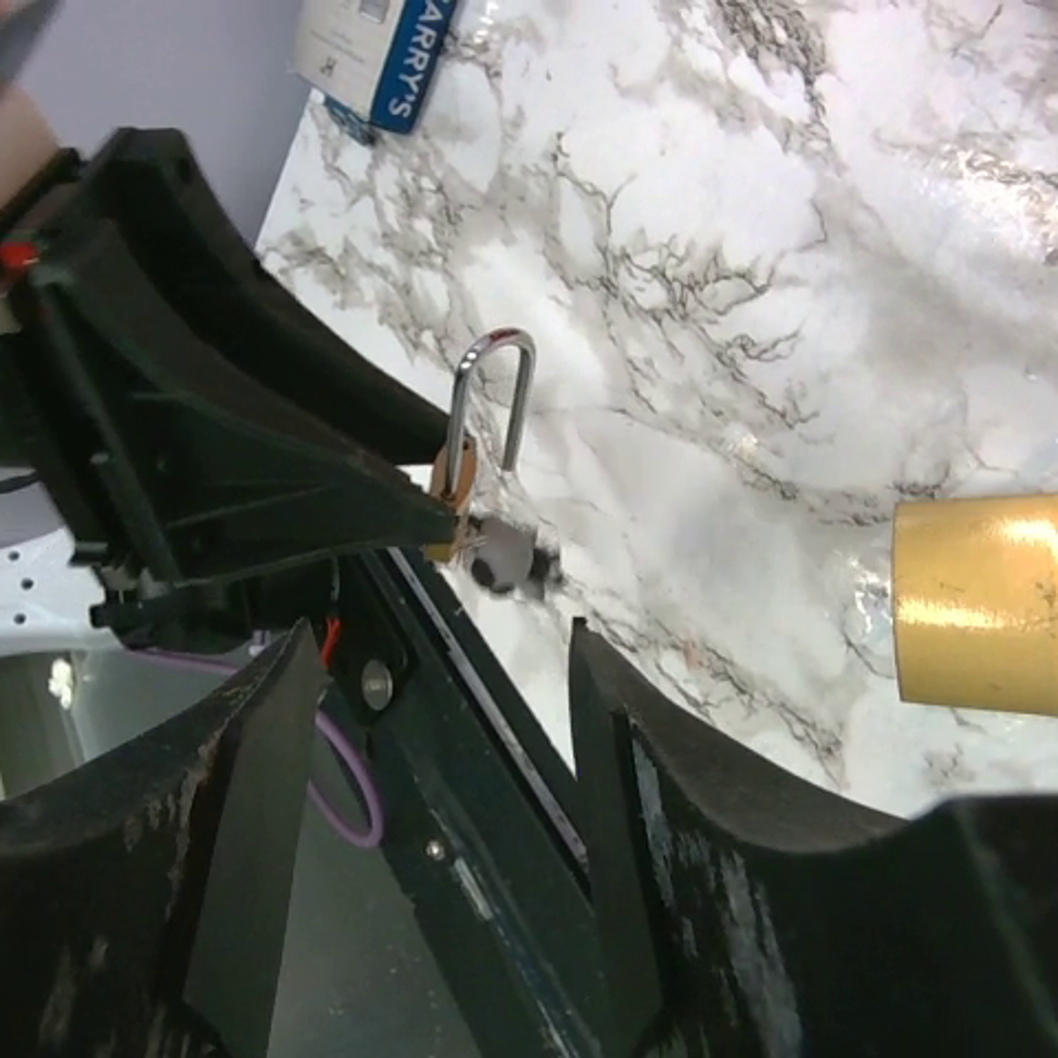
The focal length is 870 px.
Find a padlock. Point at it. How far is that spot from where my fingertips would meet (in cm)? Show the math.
Where the fingertips would meet: pixel (441, 648), depth ≈ 14.9 cm
Padlock: pixel (988, 585), depth ≈ 26.1 cm
Forward = object depth − fingertip depth = 26.1 − 14.9 = 11.2 cm
Right of the fingertips ≈ 16.2 cm
Down from the fingertips ≈ -0.4 cm
Straight-line distance = √(forward² + right² + down²) = √(11.2² + 16.2² + (-0.4)²) = 19.7 cm
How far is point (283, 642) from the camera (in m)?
0.137
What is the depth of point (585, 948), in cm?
40.7
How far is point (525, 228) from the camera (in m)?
0.437
